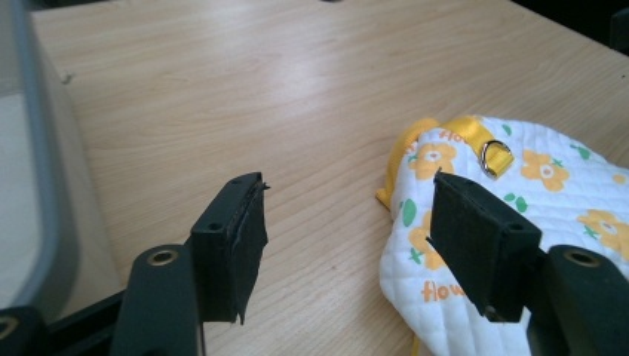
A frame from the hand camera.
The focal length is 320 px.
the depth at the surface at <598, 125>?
30.6 cm.
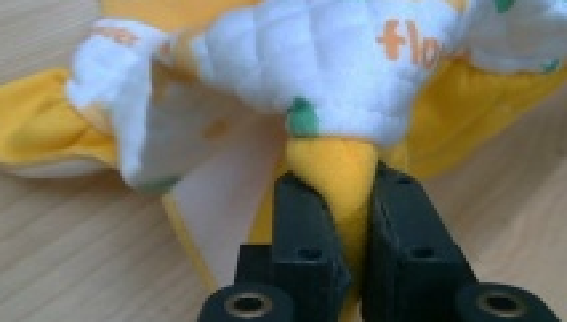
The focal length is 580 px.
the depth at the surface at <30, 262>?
19.3 cm.
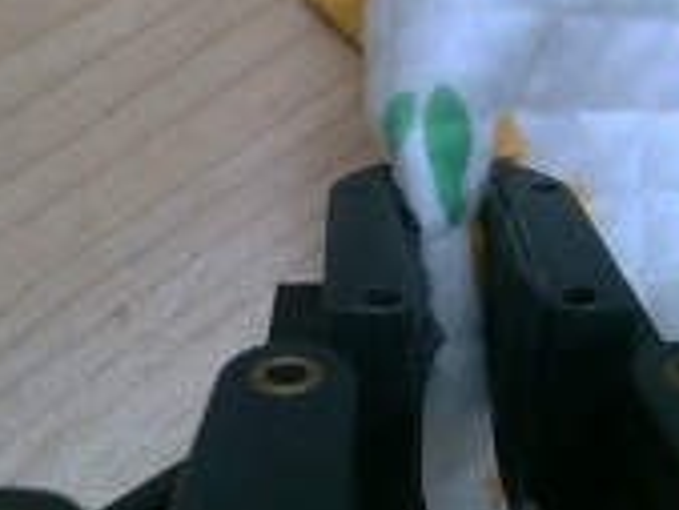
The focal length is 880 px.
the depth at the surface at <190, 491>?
6.0 cm.
